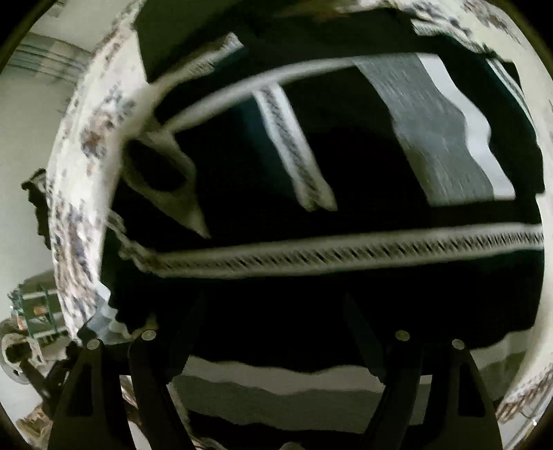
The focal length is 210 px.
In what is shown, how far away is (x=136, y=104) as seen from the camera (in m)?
0.231

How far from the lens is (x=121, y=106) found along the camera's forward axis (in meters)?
0.245
